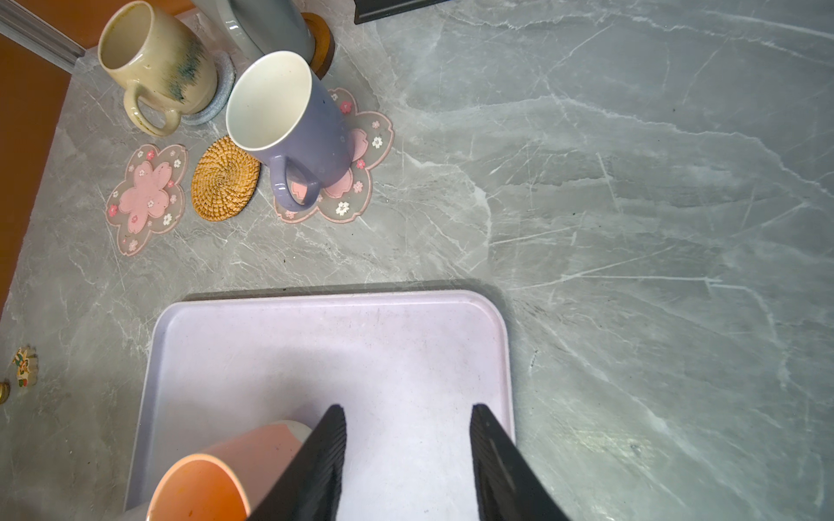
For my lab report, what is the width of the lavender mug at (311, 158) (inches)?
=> About 3.2 in, judging by the image.
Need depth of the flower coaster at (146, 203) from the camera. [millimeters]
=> The camera is 400 mm from the flower coaster at (146, 203).
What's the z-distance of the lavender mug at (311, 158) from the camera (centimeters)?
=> Roughly 26.0 cm.
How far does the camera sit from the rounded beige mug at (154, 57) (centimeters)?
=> Maybe 31.5 cm.
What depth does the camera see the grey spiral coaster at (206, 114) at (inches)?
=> It's about 15.5 in away.
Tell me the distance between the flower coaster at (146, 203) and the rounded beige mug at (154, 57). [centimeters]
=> About 17.9 cm, straight-line.
